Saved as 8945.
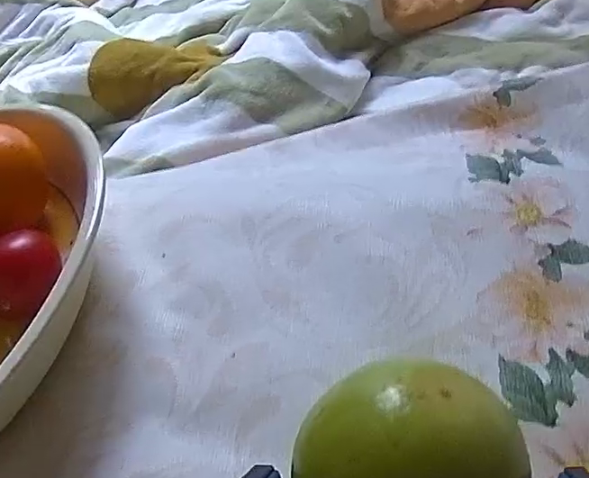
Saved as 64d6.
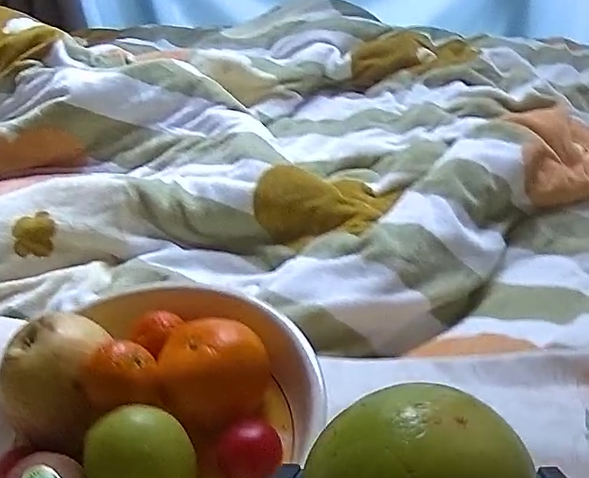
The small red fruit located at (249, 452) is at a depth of 29.0 centimeters.
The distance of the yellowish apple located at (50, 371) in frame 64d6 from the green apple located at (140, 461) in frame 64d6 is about 7.0 centimeters.
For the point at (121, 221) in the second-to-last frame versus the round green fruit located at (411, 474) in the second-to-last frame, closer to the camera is the round green fruit located at (411, 474) in the second-to-last frame.
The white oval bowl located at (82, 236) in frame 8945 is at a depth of 20.4 centimeters.
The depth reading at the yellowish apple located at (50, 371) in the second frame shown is 30.7 centimeters.
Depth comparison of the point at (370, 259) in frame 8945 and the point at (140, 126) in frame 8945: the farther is the point at (140, 126) in frame 8945.
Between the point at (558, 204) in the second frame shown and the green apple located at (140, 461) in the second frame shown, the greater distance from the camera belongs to the point at (558, 204) in the second frame shown.
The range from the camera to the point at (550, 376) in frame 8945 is 17.4 centimeters.
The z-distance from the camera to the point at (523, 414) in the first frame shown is 16.7 centimeters.
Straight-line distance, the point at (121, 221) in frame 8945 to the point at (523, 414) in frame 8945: 16.8 centimeters.
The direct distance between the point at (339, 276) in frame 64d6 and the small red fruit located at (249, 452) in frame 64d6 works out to 32.4 centimeters.
